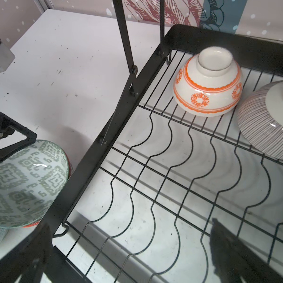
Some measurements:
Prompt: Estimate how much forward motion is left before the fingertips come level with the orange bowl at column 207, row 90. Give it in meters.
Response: 0.179 m

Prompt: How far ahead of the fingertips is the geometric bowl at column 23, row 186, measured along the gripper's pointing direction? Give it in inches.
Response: 5.2 in

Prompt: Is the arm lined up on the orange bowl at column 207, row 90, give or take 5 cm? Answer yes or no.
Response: no

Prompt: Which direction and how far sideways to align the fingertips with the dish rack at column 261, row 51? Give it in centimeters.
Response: right by 22.0 cm

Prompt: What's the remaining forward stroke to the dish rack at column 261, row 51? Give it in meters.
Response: 0.233 m

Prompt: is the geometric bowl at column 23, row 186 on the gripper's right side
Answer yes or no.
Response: no

